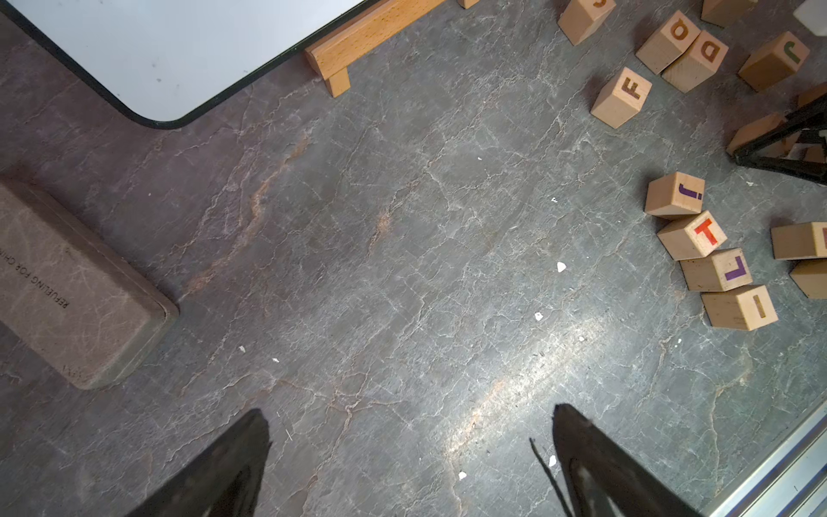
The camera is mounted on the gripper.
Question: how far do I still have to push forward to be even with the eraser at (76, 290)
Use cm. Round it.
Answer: 11 centimetres

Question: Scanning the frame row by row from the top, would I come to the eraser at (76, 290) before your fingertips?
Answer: yes

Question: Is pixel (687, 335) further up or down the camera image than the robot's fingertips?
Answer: up

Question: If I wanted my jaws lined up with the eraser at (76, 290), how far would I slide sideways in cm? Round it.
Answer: left by 24 centimetres

